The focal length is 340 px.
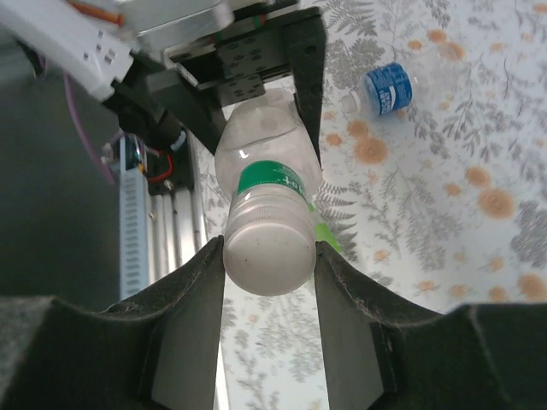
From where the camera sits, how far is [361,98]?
1.712ft

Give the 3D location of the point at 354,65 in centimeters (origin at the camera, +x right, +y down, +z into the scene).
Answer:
(13.0, -22.7, 55.0)

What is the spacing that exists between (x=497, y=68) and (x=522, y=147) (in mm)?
140

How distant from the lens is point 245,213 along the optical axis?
0.458 ft

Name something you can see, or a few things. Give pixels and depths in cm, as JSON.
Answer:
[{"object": "blue-labelled bottle", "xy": [389, 88], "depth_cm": 45.0}]

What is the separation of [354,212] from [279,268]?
328 millimetres

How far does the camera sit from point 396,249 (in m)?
0.422

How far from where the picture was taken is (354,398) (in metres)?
0.080

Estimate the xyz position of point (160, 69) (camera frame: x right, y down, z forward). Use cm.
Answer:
(-14.9, -17.4, 43.5)

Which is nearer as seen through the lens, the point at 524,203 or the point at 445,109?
the point at 524,203

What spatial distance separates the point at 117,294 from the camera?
18.13 inches

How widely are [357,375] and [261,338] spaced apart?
14.02 inches

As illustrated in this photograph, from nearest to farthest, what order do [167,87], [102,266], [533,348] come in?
1. [533,348]
2. [167,87]
3. [102,266]

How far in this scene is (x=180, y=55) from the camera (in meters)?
0.192

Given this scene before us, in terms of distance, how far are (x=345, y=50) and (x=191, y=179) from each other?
33.7 centimetres

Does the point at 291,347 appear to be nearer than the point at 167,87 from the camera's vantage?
No

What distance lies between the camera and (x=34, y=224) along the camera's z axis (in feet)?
1.733

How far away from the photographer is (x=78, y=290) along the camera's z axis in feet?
1.549
